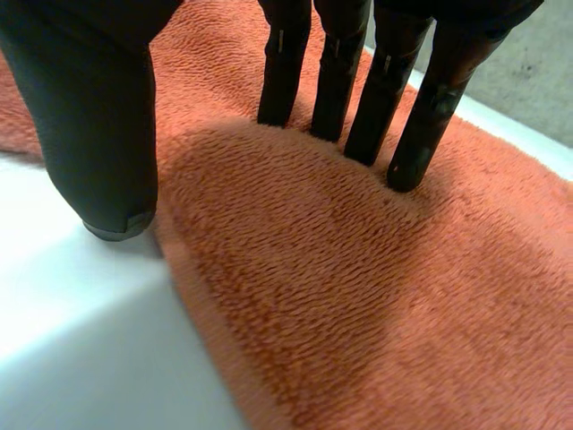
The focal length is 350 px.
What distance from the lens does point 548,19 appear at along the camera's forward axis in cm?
54.0

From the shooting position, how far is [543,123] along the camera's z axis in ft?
1.902
